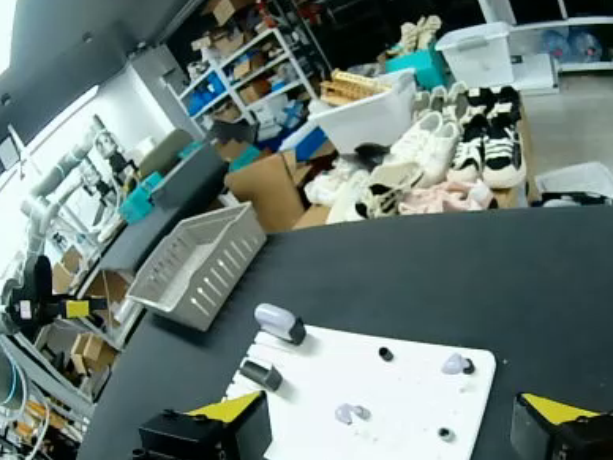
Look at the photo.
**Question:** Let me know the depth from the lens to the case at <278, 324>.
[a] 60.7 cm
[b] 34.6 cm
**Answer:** b

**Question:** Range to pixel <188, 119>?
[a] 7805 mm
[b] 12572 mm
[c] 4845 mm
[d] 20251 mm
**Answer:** c

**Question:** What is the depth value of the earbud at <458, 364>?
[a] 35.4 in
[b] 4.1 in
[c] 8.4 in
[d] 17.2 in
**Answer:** c

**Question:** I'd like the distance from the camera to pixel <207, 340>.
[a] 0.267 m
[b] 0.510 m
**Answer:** b

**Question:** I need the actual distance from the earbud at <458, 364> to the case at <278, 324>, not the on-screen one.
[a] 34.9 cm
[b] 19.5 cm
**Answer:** b

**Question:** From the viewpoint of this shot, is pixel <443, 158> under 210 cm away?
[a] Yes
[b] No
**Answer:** a

